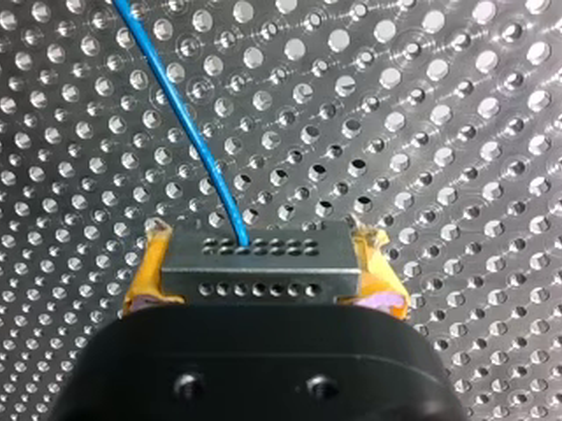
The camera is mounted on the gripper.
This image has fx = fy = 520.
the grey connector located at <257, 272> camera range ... 11.9 cm.
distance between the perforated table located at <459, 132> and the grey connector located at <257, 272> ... 15.8 cm.
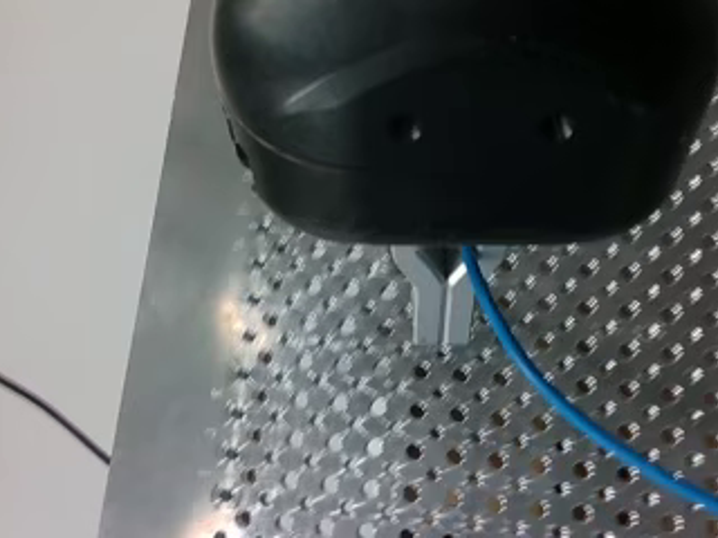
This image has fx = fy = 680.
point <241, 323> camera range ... 36.0 cm.
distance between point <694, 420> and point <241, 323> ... 23.0 cm.
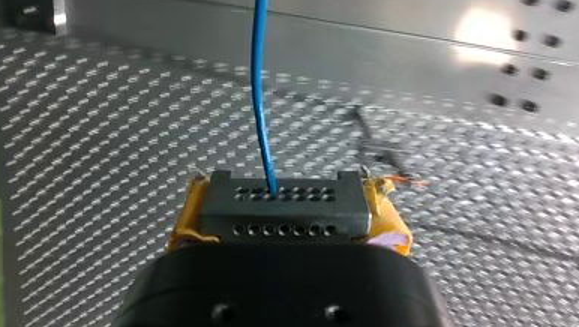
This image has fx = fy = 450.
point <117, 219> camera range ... 49.5 cm.
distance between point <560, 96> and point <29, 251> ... 58.3 cm.
